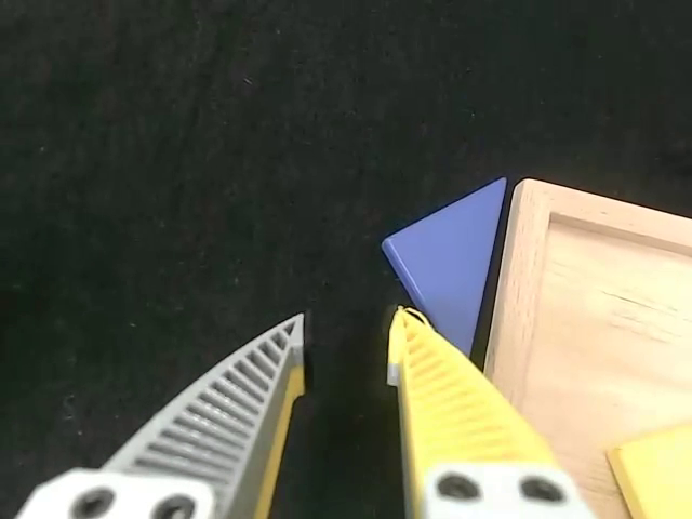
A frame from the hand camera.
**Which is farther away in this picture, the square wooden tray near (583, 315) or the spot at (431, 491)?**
square wooden tray near (583, 315)

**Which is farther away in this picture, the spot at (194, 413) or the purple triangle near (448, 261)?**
purple triangle near (448, 261)

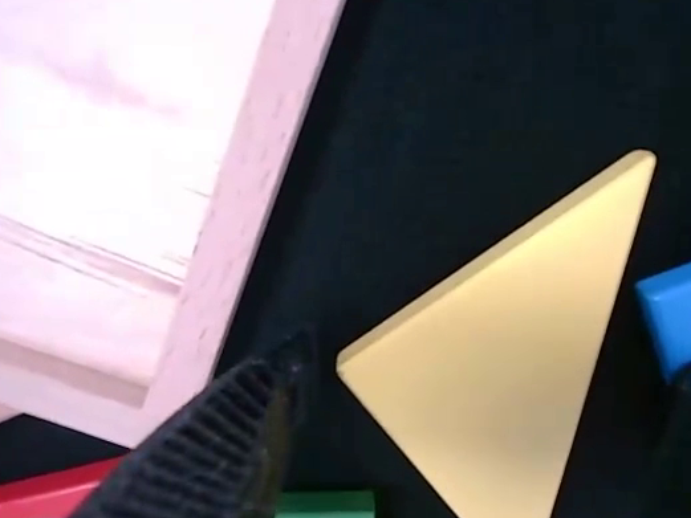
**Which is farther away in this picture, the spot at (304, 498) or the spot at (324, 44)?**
spot at (304, 498)

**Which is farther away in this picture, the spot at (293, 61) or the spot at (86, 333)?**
spot at (86, 333)

